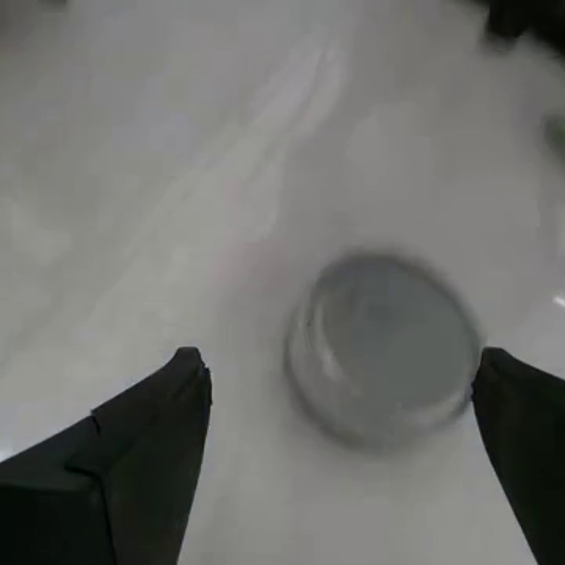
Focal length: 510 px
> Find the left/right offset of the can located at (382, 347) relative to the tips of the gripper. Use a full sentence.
To line the gripper up with the can located at (382, 347), it needs to move 3.5 cm right.
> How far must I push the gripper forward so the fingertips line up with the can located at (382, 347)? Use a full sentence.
The remaining forward travel before the fingers are even with the can located at (382, 347) is 14.0 cm.
